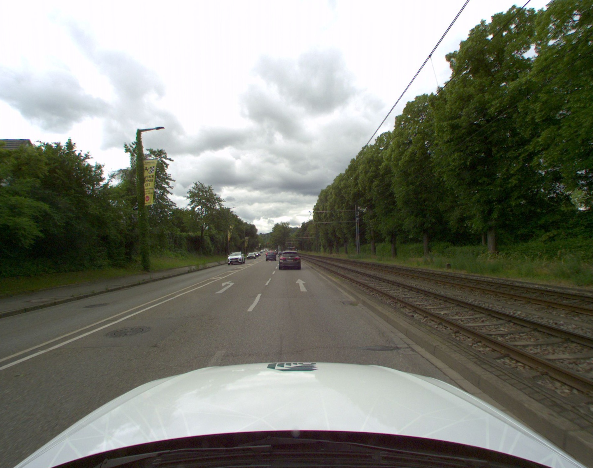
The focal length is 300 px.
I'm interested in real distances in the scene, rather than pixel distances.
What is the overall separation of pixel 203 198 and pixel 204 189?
2.03 m

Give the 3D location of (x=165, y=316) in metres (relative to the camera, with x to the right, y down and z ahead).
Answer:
(-3.19, 2.00, 7.07)

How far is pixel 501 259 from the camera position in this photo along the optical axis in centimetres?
1585

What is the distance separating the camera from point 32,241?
12.0m

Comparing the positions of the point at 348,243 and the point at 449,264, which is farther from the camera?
the point at 348,243

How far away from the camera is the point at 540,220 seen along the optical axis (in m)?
17.0

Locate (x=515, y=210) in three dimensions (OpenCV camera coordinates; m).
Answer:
(12.52, -1.26, 17.59)

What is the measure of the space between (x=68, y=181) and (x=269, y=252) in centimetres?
3147

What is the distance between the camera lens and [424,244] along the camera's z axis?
27.5m

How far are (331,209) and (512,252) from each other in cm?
4146

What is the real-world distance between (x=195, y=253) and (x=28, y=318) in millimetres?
41978

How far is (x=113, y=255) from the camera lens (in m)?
21.2

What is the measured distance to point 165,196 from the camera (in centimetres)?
2747

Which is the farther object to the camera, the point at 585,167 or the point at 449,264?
the point at 449,264

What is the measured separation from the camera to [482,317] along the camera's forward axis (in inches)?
278

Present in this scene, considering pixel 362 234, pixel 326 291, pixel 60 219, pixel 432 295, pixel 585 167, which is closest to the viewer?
pixel 432 295

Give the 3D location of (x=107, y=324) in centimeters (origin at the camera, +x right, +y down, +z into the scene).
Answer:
(-421, 199, 645)

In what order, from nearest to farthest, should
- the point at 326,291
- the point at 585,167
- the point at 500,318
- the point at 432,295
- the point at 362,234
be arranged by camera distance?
the point at 500,318, the point at 432,295, the point at 326,291, the point at 585,167, the point at 362,234

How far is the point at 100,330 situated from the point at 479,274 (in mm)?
15912

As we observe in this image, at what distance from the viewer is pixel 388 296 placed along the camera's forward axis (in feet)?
32.9

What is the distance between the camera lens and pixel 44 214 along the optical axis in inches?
557

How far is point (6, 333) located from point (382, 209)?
33.4 meters

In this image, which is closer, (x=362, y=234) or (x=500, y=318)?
(x=500, y=318)
